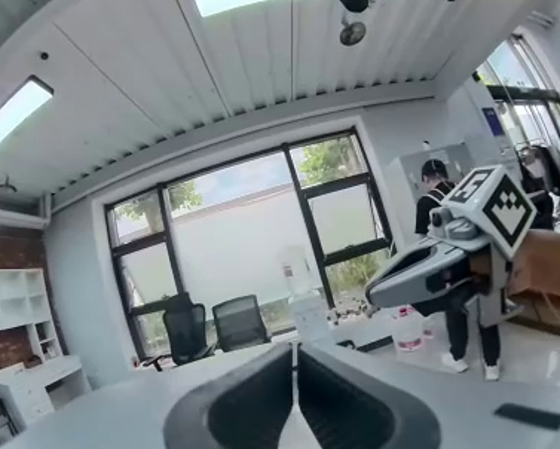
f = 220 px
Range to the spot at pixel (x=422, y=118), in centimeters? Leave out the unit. 253.6
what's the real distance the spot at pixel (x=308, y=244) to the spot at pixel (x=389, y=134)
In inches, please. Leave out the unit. 67.4
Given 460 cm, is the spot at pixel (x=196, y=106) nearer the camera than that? Yep.
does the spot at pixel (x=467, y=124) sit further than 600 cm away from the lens Nope.
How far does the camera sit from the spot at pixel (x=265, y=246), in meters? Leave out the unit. 2.707
